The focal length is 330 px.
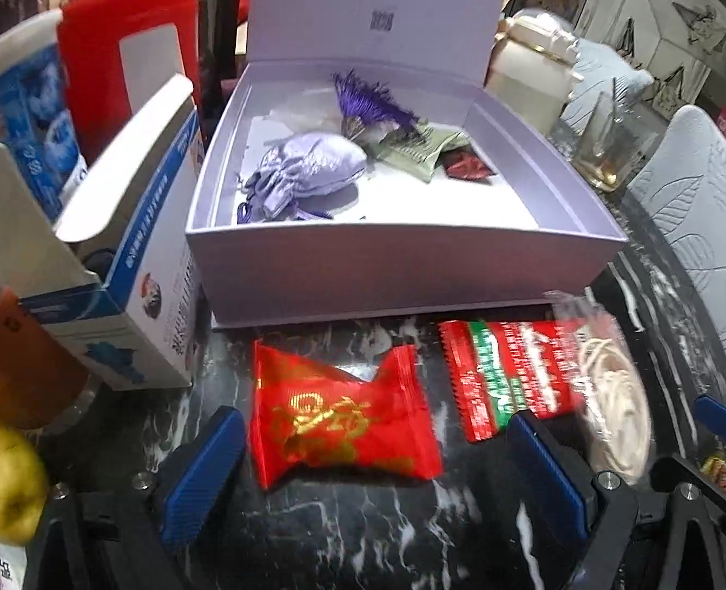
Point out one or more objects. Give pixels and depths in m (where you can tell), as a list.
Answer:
- black marble bench (374,556): 0.095 m
- red canister (131,52)
- red candy packet (342,420): 0.097 m
- purple tassel (369,101): 0.214 m
- lilac box (401,269): 0.132 m
- lilac pouch (309,171): 0.168 m

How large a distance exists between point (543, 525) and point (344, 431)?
0.105 m

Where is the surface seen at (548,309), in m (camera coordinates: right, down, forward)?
(0.112, 0.008, 0.178)

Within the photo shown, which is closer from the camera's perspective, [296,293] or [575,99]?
[296,293]

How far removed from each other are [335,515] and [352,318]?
3.40 inches

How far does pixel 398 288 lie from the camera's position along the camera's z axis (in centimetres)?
14.2

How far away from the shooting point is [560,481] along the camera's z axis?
65mm

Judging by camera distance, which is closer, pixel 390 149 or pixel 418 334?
pixel 418 334

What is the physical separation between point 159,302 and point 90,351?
33mm

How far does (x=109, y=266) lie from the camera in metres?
0.068

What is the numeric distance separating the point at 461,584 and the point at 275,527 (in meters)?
0.077

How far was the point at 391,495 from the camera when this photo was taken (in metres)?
0.111

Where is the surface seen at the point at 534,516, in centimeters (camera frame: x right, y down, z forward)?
(7.5, 9.6, 10.8)

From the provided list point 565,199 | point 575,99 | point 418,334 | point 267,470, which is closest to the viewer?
point 267,470

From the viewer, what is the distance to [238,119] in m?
0.187

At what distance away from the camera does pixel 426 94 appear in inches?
10.59

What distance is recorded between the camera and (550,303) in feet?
0.595

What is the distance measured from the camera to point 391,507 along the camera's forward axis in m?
0.107
